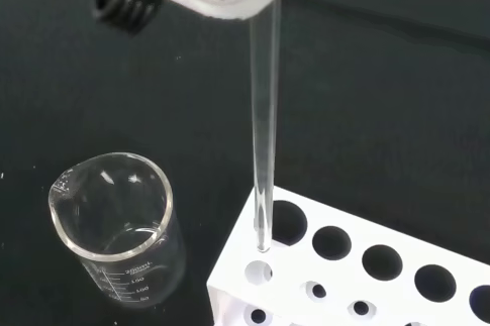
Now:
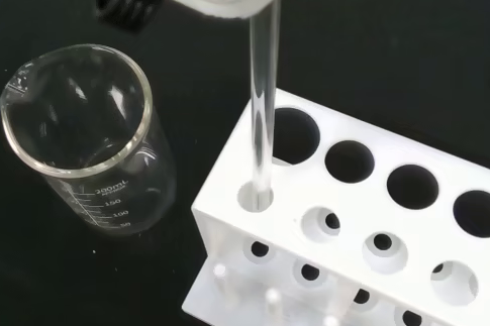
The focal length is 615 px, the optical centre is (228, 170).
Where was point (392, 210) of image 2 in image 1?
[367, 281]
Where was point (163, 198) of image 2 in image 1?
[173, 276]
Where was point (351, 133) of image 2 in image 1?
[332, 220]
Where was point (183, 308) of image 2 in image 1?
out of view
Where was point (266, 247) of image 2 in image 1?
[264, 314]
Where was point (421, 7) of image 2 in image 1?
[383, 110]
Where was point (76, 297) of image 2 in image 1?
out of view
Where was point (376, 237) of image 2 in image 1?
[355, 304]
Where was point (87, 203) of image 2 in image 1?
[116, 281]
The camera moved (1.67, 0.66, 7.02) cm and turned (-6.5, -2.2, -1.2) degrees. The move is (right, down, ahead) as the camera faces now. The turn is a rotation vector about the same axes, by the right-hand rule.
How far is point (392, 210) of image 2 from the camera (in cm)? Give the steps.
Same point in image 1: (367, 281)
Lens distortion: small
Without the rotation = (367, 281) rotated by (6.5, 2.2, 1.2) degrees = (388, 214)
Parallax in x = 388 − 392 = -4 px, too small to triangulate
Estimated depth ≈ 26.2 cm
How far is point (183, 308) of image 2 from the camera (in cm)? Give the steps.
Same point in image 1: out of view, so can't triangulate
Estimated depth ≈ 33.3 cm
